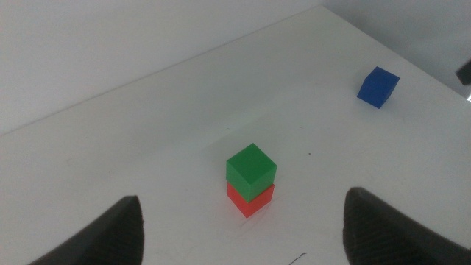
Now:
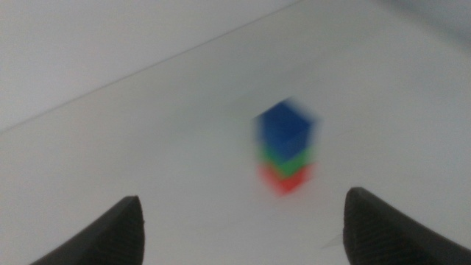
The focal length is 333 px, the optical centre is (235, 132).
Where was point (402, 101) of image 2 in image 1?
[365, 122]
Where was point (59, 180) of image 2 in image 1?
[27, 201]
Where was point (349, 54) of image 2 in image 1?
[317, 76]
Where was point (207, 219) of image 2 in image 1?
[179, 239]
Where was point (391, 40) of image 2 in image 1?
[355, 64]
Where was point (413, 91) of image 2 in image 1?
[375, 113]
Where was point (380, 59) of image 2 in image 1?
[345, 83]
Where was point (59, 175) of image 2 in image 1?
[27, 195]
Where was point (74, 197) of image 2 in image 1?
[42, 218]
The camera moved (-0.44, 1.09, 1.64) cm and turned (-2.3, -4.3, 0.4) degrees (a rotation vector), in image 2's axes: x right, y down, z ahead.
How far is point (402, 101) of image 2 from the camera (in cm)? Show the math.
Same point in image 1: (365, 122)
Lens distortion: small
Without the rotation = (365, 122) rotated by (2.3, 4.3, -0.4) degrees = (395, 107)
Disparity in x = 395 - 402 = -7 px, too small to triangulate
Estimated depth ≈ 61.5 cm
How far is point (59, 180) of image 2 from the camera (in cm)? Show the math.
Same point in image 1: (27, 201)
Lens distortion: small
Without the rotation = (27, 201) rotated by (2.3, 4.3, -0.4) degrees = (62, 186)
Disparity in y = 186 - 180 = 6 px, too small to triangulate
Estimated depth ≈ 53.7 cm
